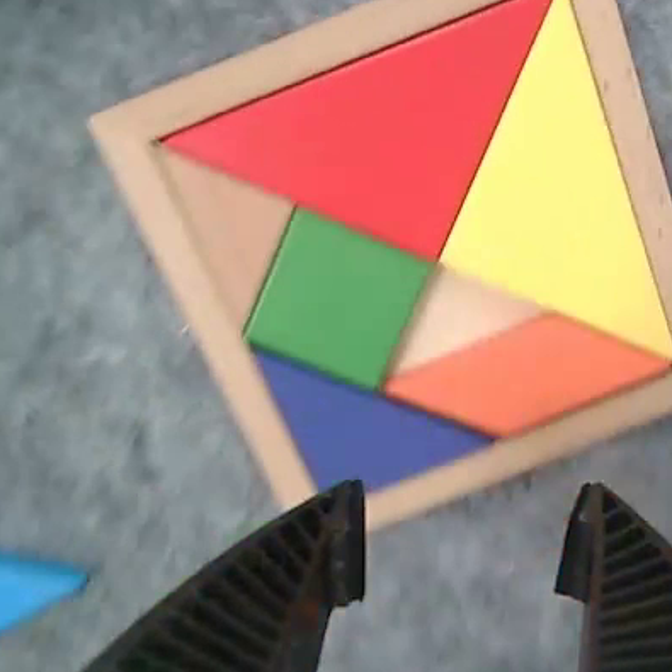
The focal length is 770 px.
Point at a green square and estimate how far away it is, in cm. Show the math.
Position in the image: (341, 301)
Opposite edges: (269, 273), (404, 329)
Size in pixels = √((404 - 269)² + (329 - 273)²) = 146 px
Actual size ≈ 3.8 cm
Depth = focal length × actual size / size in pixels = 770 × 3.8 / 146 = 20.0 cm
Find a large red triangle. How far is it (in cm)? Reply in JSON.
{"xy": [368, 119], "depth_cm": 19.1}
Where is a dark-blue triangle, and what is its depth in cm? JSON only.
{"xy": [351, 426], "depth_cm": 20.6}
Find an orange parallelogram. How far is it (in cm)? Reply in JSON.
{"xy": [528, 373], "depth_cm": 21.1}
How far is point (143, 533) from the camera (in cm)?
21.6
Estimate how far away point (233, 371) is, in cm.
19.9
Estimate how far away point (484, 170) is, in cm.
19.6
